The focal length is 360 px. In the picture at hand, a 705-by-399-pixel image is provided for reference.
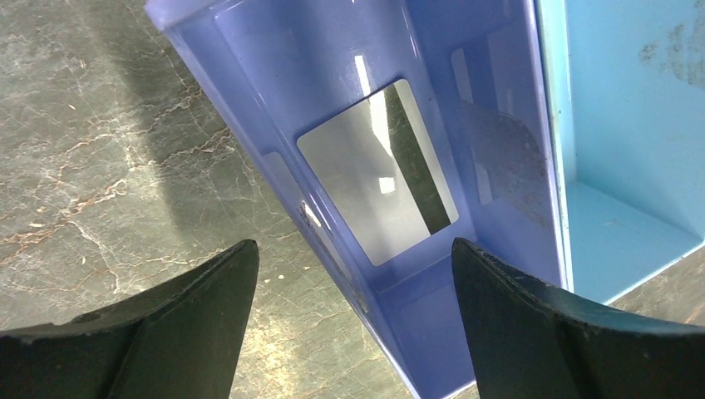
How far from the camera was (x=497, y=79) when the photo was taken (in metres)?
0.110

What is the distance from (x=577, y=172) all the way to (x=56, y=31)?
0.248m

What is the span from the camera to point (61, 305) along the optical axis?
0.157 metres

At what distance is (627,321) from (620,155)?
0.143 m

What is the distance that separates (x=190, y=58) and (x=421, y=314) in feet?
0.502

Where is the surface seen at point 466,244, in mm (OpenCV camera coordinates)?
(40, 16, 133)

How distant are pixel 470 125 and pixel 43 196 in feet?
0.548

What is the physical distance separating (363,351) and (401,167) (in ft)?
0.427

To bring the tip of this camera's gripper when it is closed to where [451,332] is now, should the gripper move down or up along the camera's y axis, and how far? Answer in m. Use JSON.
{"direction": "down", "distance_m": 0.043}

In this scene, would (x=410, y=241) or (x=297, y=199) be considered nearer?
(x=297, y=199)

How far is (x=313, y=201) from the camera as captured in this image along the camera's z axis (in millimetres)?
162

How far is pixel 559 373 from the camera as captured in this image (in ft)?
0.228

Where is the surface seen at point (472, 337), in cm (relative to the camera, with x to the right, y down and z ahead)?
(3.9, 4.6, 12.1)

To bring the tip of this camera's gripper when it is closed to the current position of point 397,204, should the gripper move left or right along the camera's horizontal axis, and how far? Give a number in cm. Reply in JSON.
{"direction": "right", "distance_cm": 2.2}

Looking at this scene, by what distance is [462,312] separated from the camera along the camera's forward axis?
13.2 centimetres

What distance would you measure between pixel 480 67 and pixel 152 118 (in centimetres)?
12.0

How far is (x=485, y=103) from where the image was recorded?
123 millimetres

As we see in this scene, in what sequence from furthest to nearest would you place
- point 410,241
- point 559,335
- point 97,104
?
1. point 410,241
2. point 97,104
3. point 559,335

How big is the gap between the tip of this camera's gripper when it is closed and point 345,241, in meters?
0.031

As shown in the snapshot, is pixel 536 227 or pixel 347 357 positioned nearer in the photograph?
pixel 536 227

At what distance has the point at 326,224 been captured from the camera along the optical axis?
17.0 centimetres

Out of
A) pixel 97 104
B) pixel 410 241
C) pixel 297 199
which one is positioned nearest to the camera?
pixel 297 199

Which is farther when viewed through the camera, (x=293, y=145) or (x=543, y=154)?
(x=293, y=145)

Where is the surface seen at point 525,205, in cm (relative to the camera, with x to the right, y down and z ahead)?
(6.2, 0.2, 13.2)

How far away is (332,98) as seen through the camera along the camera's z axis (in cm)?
14.7

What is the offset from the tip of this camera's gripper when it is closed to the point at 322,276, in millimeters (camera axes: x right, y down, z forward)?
(-17, 22, 44)

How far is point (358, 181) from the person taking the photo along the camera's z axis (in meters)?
0.168
